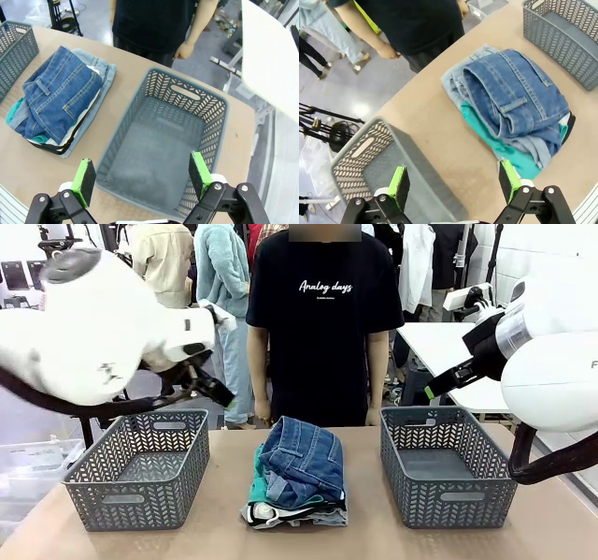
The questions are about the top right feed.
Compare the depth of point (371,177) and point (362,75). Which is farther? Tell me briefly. Point (362,75) is further.
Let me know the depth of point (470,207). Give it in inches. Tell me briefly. 14.1in or so.
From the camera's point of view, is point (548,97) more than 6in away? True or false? true
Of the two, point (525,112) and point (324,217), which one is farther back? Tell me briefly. Point (324,217) is further away.
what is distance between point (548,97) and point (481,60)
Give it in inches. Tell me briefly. Around 6.2in.
